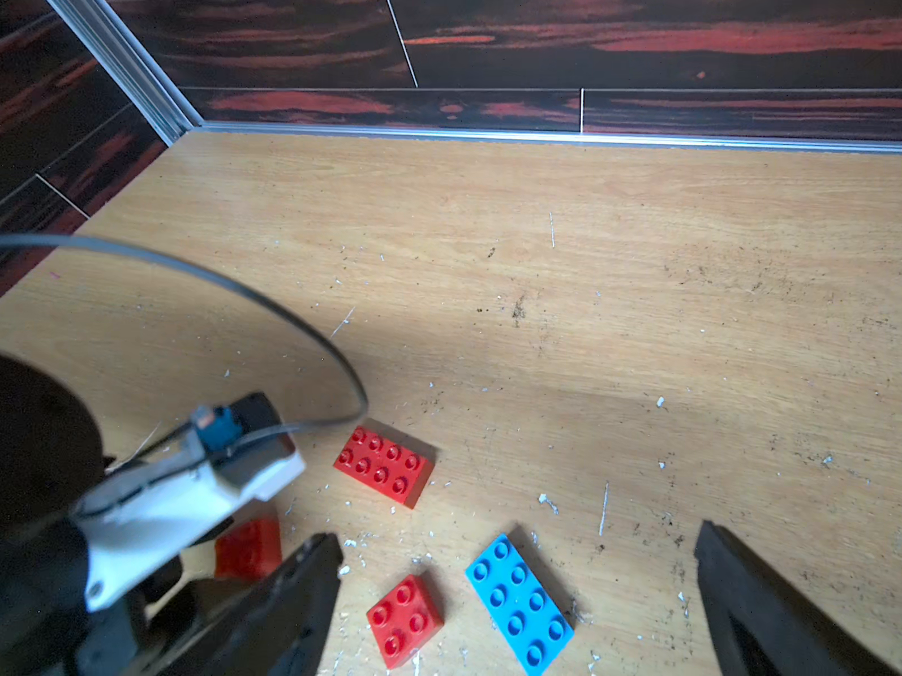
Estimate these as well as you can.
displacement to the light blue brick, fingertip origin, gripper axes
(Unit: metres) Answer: Right by 0.005 m / down by 0.136 m / forward by 0.068 m.
